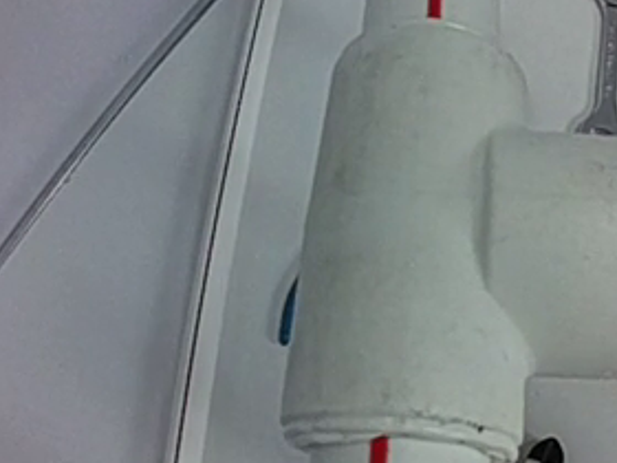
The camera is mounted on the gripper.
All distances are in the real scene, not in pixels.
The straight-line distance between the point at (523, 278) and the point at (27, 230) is 59.8 cm.
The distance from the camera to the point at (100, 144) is 64.6 cm.
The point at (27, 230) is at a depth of 62.6 cm.
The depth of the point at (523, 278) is 9.4 cm.
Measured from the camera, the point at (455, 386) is 8.9 cm away.
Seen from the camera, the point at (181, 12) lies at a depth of 70.6 cm.
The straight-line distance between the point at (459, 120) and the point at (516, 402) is 4.0 cm.
